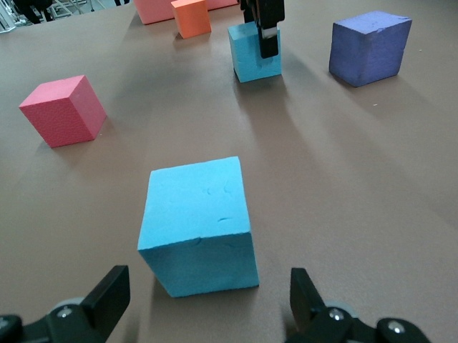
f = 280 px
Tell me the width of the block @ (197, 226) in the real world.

Roughly 2.3 inches

